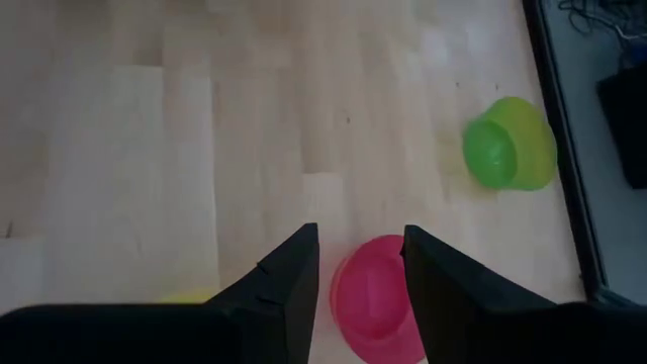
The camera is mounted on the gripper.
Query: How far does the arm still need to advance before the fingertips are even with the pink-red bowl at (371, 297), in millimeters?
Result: 183
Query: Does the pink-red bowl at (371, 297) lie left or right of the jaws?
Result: right
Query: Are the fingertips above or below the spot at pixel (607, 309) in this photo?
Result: above
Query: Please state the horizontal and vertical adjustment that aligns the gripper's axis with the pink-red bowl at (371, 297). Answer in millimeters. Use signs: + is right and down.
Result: [38, 177]
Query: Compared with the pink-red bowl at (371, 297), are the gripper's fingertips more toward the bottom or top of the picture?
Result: top
